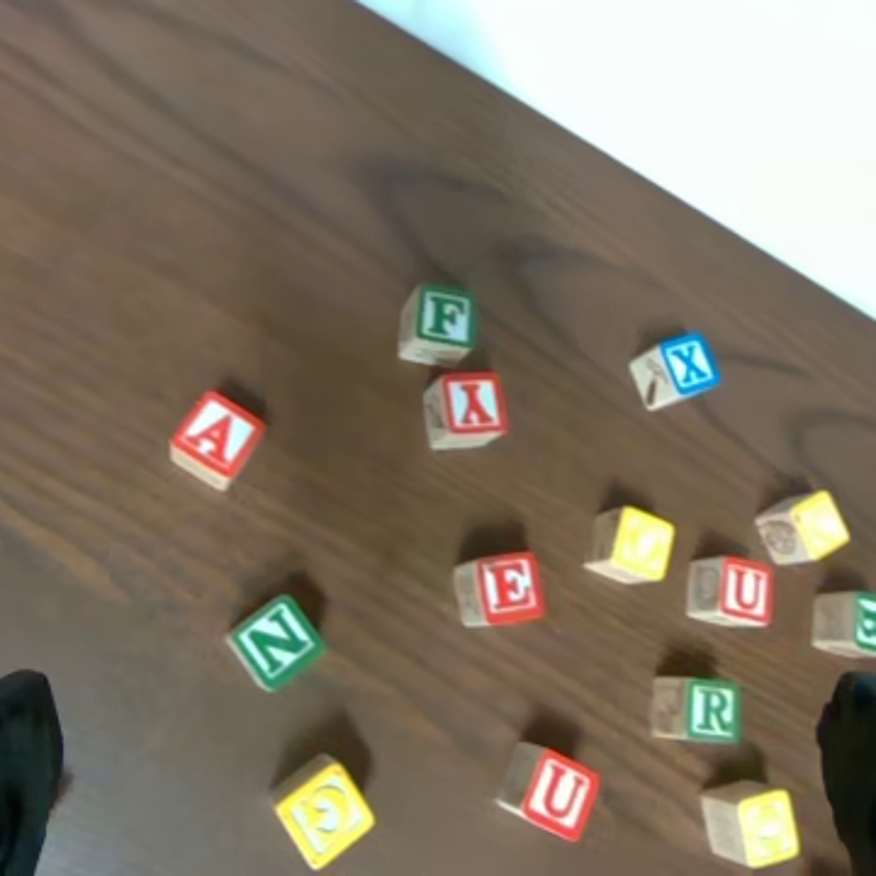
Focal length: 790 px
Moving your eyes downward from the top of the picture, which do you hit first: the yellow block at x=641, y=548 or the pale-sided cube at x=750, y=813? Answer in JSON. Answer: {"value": "the yellow block"}
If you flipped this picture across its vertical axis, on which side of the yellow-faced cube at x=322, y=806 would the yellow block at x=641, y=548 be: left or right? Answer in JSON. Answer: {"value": "left"}
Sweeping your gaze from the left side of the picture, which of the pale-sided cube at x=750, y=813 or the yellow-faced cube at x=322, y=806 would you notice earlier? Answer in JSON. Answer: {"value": "the yellow-faced cube"}
